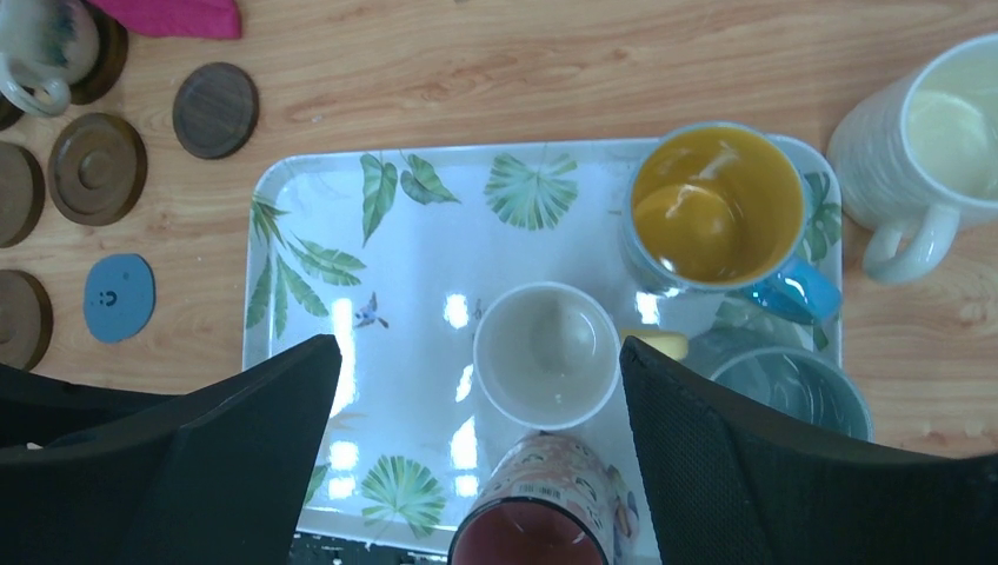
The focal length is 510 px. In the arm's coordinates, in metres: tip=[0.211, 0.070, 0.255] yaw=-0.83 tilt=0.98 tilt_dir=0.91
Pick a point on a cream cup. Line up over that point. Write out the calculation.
Cream cup: at (549, 353)
Going straight down, the gripper lands at: (549, 336)
Gap right in the image ≈ -0.002 m
Gap up in the image ≈ -0.011 m
Image right, in the arm's axes = (cos(yaw), sin(yaw)) = (cos(-0.83), sin(-0.83)) = (0.675, -0.738)
Image up, in the arm's axes = (-sin(yaw), cos(yaw)) = (0.738, 0.675)
Move = gap right × image right + gap up × image up = -0.002 × (0.675, -0.738) + (-0.011) × (0.738, 0.675) = (-0.009, -0.006) m
Goal = tip + move = (0.211, 0.070) + (-0.009, -0.006) = (0.202, 0.064) m
Distance to move = √((-0.009)² + (-0.006)²) = 0.011 m
Lined up before moving (within 0.02 m)? 0.011 < 0.02, so yes
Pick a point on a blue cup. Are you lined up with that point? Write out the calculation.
Blue cup: at (718, 212)
Going straight down, the gripper lands at: (549, 336)
Gap right in the image ≈ 0.108 m
Gap up in the image ≈ 0.084 m
Image right, in the arm's axes = (cos(yaw), sin(yaw)) = (cos(-0.83), sin(-0.83)) = (0.675, -0.738)
Image up, in the arm's axes = (-sin(yaw), cos(yaw)) = (0.738, 0.675)
Move = gap right × image right + gap up × image up = 0.108 × (0.675, -0.738) + 0.084 × (0.738, 0.675) = (0.135, -0.023) m
Goal = tip + move = (0.211, 0.070) + (0.135, -0.023) = (0.346, 0.047) m
Distance to move = √(0.135² + (-0.023)²) = 0.137 m
Lined up (within 0.02 m)? 0.137 ≥ 0.02, so no
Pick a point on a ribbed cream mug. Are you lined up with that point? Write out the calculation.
Ribbed cream mug: at (930, 141)
Going straight down, the gripper lands at: (549, 336)
Gap right in the image ≈ 0.237 m
Gap up in the image ≈ 0.125 m
Image right, in the arm's axes = (cos(yaw), sin(yaw)) = (cos(-0.83), sin(-0.83)) = (0.675, -0.738)
Image up, in the arm's axes = (-sin(yaw), cos(yaw)) = (0.738, 0.675)
Move = gap right × image right + gap up × image up = 0.237 × (0.675, -0.738) + 0.125 × (0.738, 0.675) = (0.252, -0.091) m
Goal = tip + move = (0.211, 0.070) + (0.252, -0.091) = (0.463, -0.021) m
Distance to move = √(0.252² + (-0.091)²) = 0.268 m
Lined up (within 0.02 m)? 0.268 ≥ 0.02, so no
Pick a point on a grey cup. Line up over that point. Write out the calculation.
Grey cup: at (794, 389)
Going straight down, the gripper lands at: (549, 336)
Gap right in the image ≈ 0.144 m
Gap up in the image ≈ -0.033 m
Image right, in the arm's axes = (cos(yaw), sin(yaw)) = (cos(-0.83), sin(-0.83)) = (0.675, -0.738)
Image up, in the arm's axes = (-sin(yaw), cos(yaw)) = (0.738, 0.675)
Move = gap right × image right + gap up × image up = 0.144 × (0.675, -0.738) + (-0.033) × (0.738, 0.675) = (0.073, -0.129) m
Goal = tip + move = (0.211, 0.070) + (0.073, -0.129) = (0.284, -0.059) m
Distance to move = √(0.073² + (-0.129)²) = 0.148 m
Lined up before moving (within 0.02 m)? 0.148 ≥ 0.02, so no
